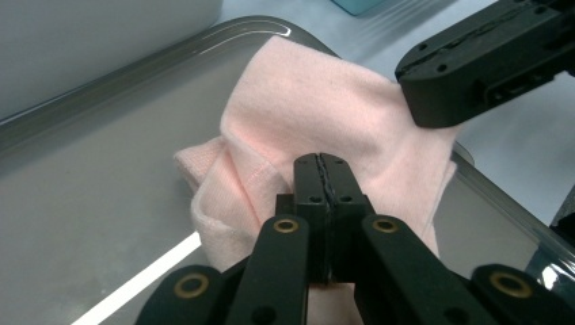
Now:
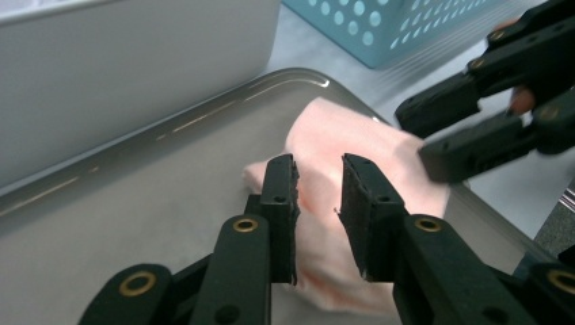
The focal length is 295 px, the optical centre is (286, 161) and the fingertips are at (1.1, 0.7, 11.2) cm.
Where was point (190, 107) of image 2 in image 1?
[129, 62]
